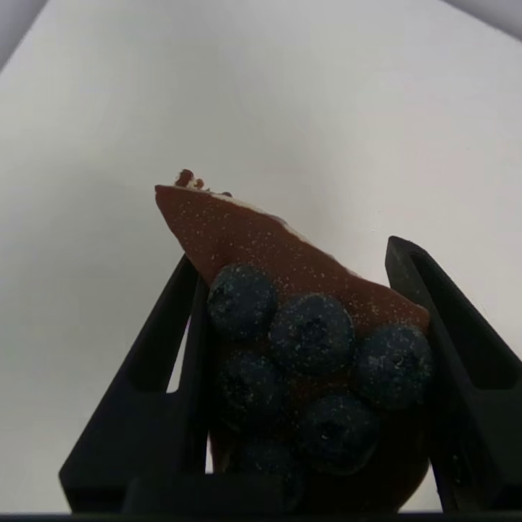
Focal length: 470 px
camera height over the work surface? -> Approx. 21.5 centimetres
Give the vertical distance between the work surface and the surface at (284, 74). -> Approx. 0.0 centimetres
